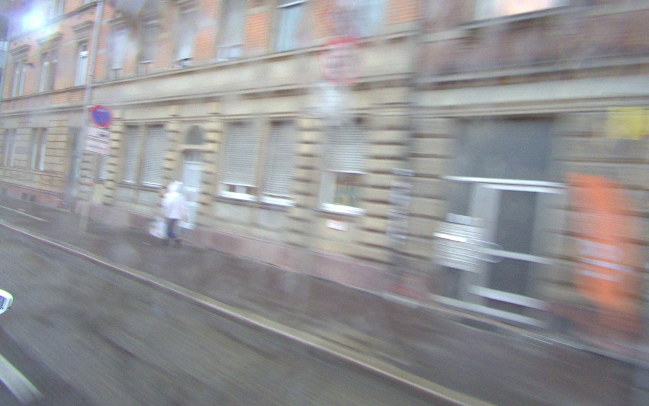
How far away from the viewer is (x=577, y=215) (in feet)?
16.2

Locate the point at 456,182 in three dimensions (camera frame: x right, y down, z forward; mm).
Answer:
(2375, -522, 6071)

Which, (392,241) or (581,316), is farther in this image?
(392,241)

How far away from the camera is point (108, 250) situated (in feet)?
23.6

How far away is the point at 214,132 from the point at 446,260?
689 cm

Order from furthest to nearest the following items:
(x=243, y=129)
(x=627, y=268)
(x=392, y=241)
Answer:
(x=243, y=129)
(x=392, y=241)
(x=627, y=268)

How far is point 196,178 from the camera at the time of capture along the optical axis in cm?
1008

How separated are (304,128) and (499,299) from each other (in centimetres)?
512

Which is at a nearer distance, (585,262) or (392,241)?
(585,262)

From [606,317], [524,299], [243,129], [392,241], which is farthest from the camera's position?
[243,129]

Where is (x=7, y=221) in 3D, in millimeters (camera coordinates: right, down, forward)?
(-9258, 247, 9688)

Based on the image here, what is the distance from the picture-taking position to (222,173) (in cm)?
935

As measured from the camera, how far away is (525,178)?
556 cm

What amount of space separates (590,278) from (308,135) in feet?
18.5

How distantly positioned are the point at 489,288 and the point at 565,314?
1086 millimetres

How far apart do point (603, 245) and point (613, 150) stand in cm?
143

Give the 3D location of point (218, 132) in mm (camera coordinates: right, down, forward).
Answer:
(-2953, -2096, 9164)

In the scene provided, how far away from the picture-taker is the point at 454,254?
605 centimetres

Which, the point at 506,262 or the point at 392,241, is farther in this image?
the point at 392,241

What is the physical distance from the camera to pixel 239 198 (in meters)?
8.61

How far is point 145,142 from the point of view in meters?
11.4

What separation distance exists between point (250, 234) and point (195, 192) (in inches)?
114

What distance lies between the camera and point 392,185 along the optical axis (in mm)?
6455
